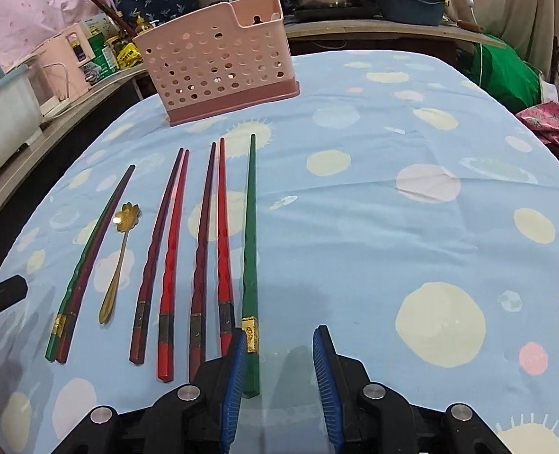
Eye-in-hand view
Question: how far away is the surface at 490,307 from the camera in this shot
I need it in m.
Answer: 0.120 m

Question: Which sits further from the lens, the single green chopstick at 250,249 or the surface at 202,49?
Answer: the surface at 202,49

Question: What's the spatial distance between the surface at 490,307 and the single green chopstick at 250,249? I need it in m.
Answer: 0.144 m

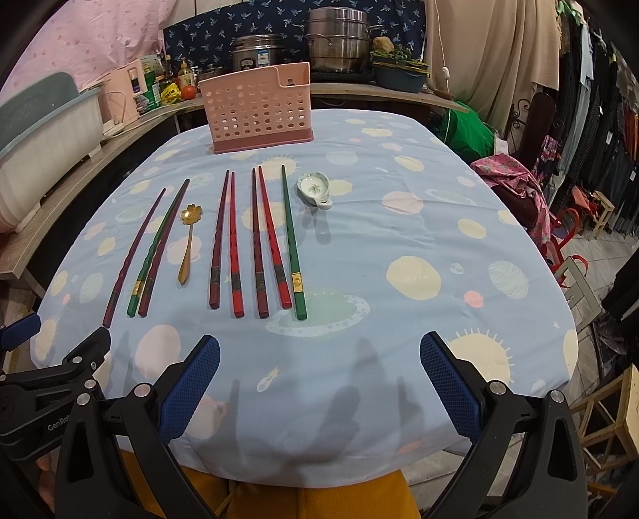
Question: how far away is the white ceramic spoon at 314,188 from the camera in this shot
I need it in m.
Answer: 0.284 m

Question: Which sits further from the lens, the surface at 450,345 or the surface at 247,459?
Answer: the surface at 450,345

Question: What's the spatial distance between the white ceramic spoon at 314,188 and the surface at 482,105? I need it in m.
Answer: 1.463 m

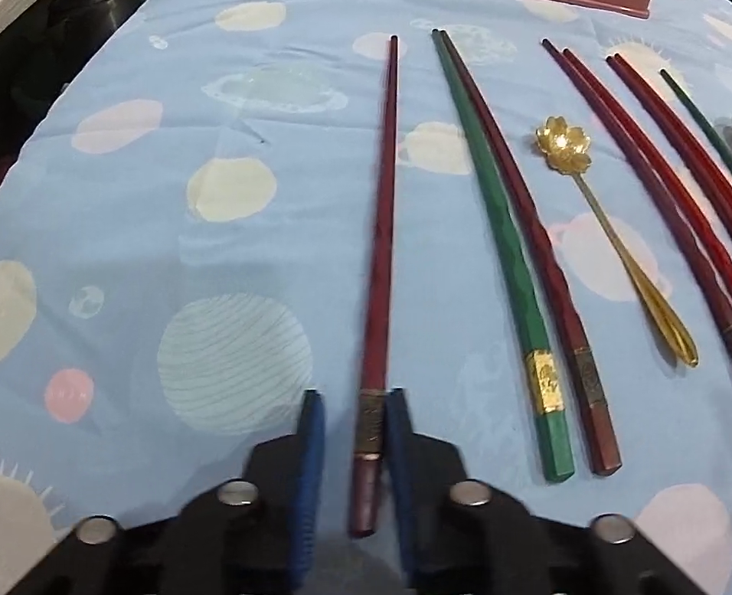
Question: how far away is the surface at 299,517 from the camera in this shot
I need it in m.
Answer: 0.077 m

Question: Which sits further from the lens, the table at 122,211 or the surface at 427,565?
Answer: the table at 122,211

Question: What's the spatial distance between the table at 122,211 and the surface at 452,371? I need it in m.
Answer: 0.137 m

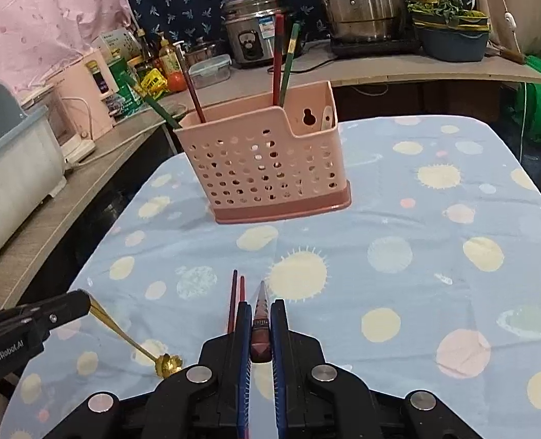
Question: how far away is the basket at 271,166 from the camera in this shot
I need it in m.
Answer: 0.364 m

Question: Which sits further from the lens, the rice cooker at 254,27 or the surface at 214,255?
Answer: the rice cooker at 254,27

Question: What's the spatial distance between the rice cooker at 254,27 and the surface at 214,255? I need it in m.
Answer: 0.854 m

